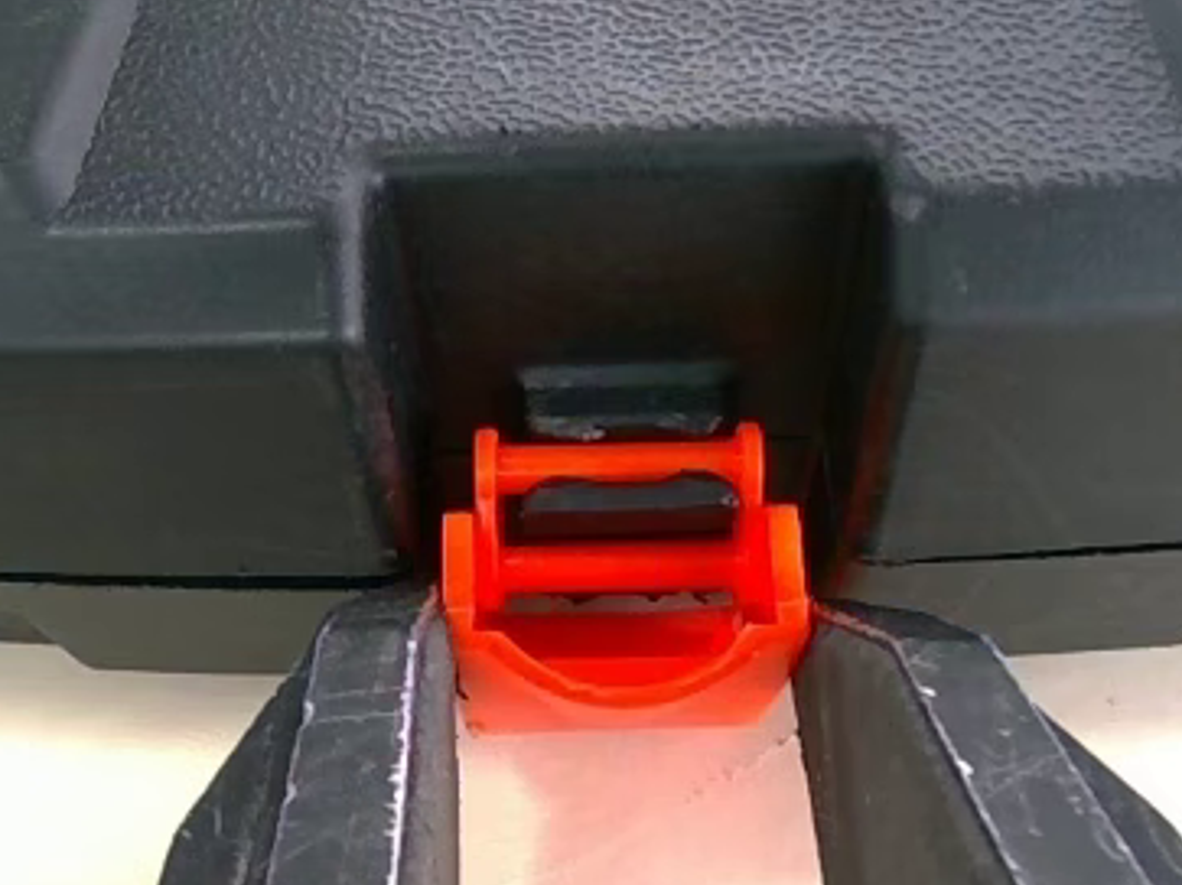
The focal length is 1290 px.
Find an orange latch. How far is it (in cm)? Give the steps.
Position in the image: (597, 632)
Edge pixels: (443, 582), (801, 573)
Span in pixels = √((801 − 443)² + (582 − 573)²) = 358 px
Actual span ≈ 2.7 cm
Depth = focal length × actual span ÷ span in pixels = 1290 × 2.7 ÷ 358 = 9.7 cm
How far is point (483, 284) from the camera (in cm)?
9.3
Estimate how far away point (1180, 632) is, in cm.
12.2
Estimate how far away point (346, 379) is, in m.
0.09
